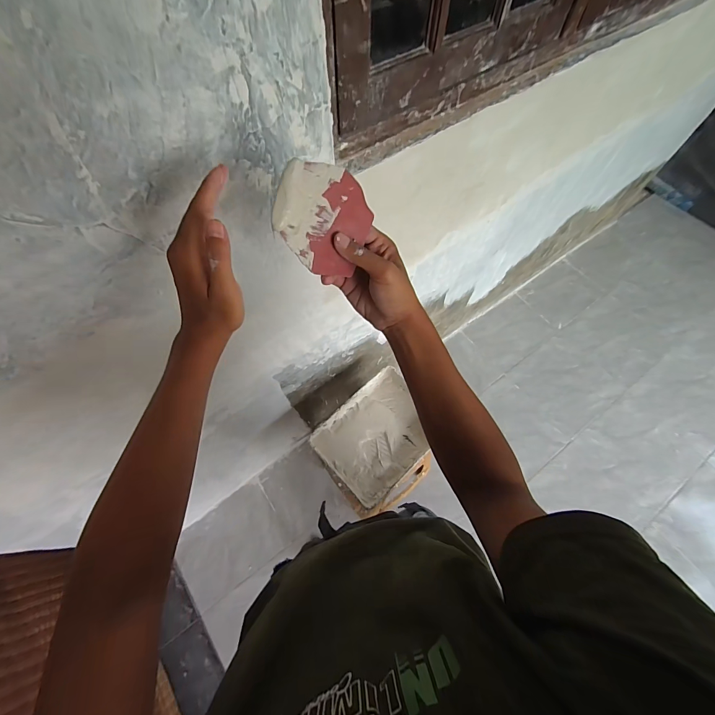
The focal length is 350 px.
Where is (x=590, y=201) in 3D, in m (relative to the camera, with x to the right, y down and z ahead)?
(0.935, -0.625, 1.388)

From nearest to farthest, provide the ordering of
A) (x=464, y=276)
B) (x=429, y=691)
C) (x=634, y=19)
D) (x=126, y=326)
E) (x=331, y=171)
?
(x=429, y=691) → (x=331, y=171) → (x=126, y=326) → (x=634, y=19) → (x=464, y=276)

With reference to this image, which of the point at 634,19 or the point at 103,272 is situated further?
the point at 634,19

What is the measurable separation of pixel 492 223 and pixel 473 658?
1012 millimetres

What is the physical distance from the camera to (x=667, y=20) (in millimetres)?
754

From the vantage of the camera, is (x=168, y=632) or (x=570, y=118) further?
(x=168, y=632)

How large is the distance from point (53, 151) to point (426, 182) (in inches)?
22.37

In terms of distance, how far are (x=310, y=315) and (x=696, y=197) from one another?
2.258 meters

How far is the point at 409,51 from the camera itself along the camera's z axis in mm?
492

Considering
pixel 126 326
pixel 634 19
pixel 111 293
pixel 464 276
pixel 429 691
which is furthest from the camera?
pixel 464 276

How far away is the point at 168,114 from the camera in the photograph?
1.112 feet

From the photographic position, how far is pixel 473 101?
0.610 meters

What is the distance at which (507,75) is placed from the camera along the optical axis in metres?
0.620

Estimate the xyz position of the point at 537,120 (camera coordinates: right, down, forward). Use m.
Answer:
(0.372, -0.490, 0.716)

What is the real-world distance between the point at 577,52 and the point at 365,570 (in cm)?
95.6

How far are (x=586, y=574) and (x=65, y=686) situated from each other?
0.366m

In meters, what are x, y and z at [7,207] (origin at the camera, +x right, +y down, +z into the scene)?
(-0.321, -0.137, 0.318)

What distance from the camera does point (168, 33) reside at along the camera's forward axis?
296 mm

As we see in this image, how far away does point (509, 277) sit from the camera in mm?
1518

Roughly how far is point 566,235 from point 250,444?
161.9cm

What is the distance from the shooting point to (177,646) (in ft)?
3.982

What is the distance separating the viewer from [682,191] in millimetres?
1845

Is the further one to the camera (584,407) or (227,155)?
(584,407)
